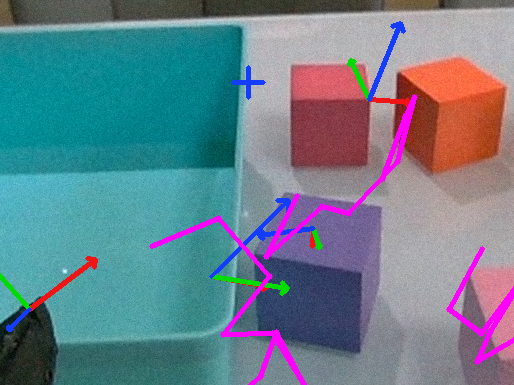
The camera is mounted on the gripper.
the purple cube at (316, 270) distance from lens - 39.6 centimetres
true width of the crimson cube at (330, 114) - 5.6 centimetres
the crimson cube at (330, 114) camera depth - 56.0 centimetres
